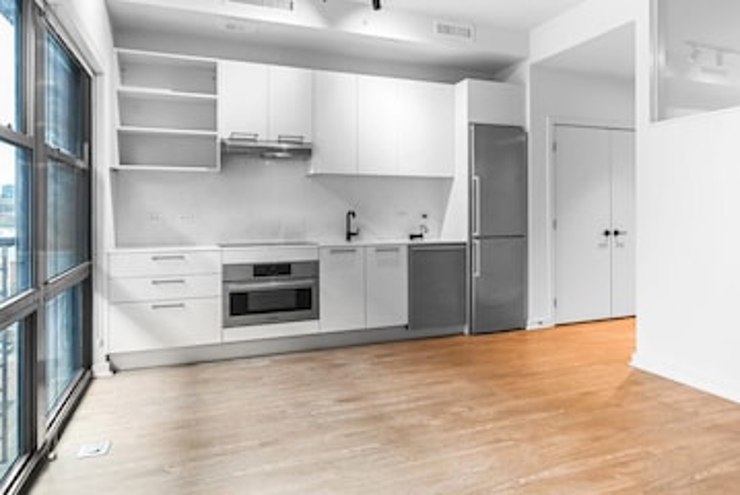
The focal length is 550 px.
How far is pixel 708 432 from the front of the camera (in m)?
2.84

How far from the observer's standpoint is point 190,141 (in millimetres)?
4940

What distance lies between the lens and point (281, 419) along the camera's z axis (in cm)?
326

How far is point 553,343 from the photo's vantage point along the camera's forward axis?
483cm

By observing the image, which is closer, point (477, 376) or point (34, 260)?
point (34, 260)

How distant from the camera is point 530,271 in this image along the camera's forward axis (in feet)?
17.6

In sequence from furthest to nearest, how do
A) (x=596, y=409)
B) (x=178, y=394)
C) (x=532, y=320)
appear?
1. (x=532, y=320)
2. (x=178, y=394)
3. (x=596, y=409)

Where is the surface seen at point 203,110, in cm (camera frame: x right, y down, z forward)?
(-144, -123, 495)

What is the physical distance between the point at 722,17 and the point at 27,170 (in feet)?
15.2

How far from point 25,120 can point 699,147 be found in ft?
12.6

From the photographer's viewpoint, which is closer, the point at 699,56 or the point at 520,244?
the point at 699,56

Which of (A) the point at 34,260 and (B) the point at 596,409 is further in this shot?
(B) the point at 596,409

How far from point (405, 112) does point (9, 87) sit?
3.35 m

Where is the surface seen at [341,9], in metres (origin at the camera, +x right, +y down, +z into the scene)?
(-0.22, -2.03, 4.55)

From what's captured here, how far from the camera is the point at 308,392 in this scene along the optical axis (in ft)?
12.2

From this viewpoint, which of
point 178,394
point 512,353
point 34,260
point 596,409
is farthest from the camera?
point 512,353

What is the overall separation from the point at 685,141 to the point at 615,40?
4.38 ft

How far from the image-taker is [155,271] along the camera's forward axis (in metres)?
4.37

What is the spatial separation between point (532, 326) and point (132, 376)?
11.6 feet

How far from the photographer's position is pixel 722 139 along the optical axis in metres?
3.26

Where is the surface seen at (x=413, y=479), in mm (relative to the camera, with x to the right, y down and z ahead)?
(209, 1010, 2468)

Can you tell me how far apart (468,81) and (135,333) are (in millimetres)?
3587

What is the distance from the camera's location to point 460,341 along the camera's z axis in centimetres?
505
